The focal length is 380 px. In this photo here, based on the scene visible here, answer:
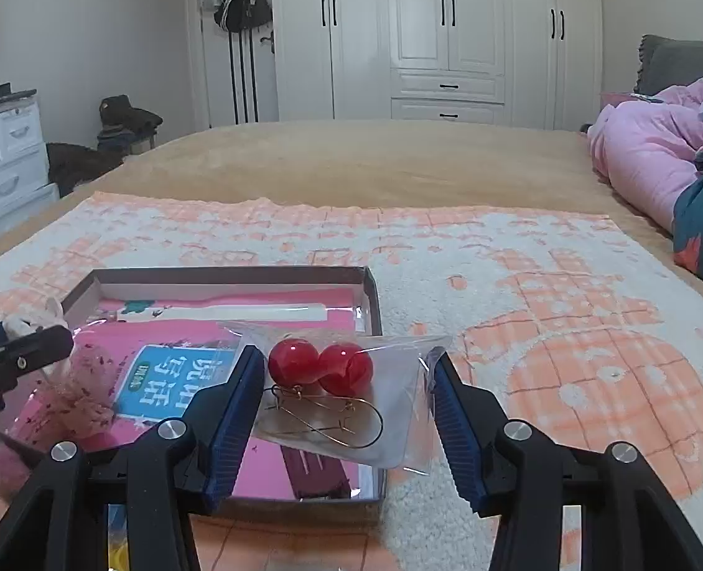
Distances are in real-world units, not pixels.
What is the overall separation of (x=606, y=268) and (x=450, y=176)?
427 mm

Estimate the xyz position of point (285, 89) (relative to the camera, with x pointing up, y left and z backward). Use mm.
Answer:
(1362, 461, -2396)

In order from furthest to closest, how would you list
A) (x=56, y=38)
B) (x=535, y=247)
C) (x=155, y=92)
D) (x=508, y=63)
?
1. (x=155, y=92)
2. (x=508, y=63)
3. (x=56, y=38)
4. (x=535, y=247)

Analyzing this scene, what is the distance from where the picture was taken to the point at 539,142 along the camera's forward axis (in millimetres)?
1205

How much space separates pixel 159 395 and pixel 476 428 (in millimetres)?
256

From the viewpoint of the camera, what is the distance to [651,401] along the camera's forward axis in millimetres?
225

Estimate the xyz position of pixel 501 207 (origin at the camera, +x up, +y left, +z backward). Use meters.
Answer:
(0.127, -0.249, -0.591)

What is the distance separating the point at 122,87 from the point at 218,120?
111.5cm

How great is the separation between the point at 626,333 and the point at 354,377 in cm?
32.5

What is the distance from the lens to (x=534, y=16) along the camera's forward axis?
189.8 cm

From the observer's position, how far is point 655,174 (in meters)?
0.51

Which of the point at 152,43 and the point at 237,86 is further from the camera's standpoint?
the point at 237,86

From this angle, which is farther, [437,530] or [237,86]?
[237,86]

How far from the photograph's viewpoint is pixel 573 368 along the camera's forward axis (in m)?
0.27

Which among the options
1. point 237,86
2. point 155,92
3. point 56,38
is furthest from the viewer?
point 237,86

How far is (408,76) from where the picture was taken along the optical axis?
89.48 inches

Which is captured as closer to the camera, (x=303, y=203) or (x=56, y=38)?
(x=303, y=203)

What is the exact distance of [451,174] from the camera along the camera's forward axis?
76.7cm

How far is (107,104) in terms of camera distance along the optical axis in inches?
73.05

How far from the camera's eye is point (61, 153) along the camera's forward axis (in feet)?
4.29

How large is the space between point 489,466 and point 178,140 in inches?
60.13

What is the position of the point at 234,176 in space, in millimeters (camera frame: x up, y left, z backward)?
(234, 254, -777)
